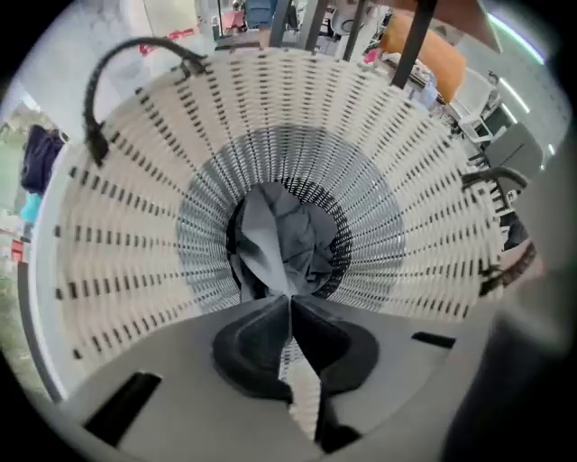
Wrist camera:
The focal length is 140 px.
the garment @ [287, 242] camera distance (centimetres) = 35
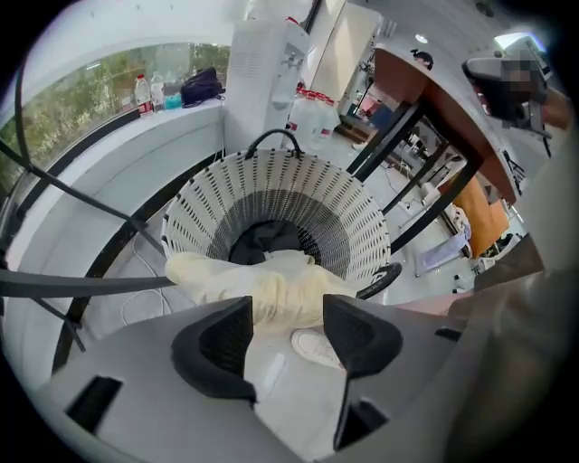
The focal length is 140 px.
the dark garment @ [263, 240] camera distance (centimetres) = 52
